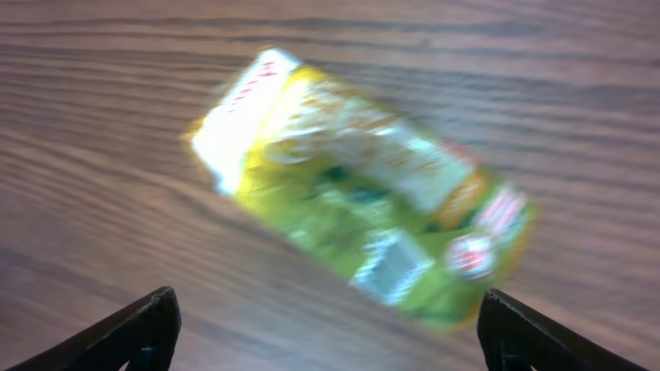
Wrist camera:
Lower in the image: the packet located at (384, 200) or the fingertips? the fingertips
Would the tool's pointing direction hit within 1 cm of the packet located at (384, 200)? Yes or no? no
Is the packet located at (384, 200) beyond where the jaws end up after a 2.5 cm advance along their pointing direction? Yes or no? yes
